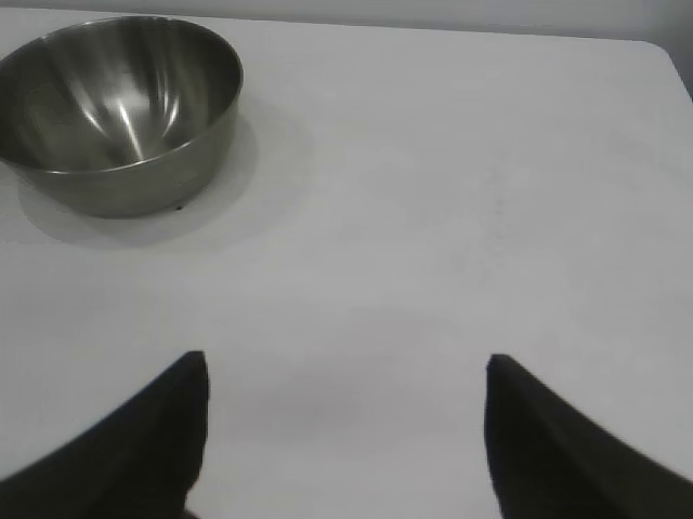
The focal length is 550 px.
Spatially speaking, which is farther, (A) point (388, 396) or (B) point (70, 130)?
(B) point (70, 130)

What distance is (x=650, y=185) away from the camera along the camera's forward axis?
0.471 metres

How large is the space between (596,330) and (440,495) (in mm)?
158

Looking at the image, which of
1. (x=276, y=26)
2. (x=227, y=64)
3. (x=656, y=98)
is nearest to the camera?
(x=227, y=64)

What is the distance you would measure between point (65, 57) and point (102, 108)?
0.157 feet

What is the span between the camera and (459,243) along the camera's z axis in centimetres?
42.5

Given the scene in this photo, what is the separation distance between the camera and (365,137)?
1.664 ft

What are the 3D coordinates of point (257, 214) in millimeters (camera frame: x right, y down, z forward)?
(-74, -26, 443)

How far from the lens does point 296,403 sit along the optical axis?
0.339 meters

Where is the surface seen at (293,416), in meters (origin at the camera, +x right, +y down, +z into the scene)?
(-0.034, 0.102, 0.333)

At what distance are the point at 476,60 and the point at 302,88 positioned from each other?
192 mm

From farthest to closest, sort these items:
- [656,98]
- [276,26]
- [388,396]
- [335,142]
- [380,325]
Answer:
[276,26] > [656,98] > [335,142] > [380,325] > [388,396]

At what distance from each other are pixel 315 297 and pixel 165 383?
0.288 m

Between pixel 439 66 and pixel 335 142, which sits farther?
pixel 439 66

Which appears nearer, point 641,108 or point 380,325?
point 380,325

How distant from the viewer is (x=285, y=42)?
614 mm

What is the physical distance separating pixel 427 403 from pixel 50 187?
0.286 meters

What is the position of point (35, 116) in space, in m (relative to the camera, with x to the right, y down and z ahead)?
(-0.253, -0.106, 0.451)

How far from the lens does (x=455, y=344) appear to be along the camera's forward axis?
36.7 centimetres

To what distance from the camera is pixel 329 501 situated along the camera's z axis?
302 millimetres

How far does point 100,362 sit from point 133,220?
4.99 inches

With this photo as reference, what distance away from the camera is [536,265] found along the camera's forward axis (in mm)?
412

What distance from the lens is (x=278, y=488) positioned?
307mm
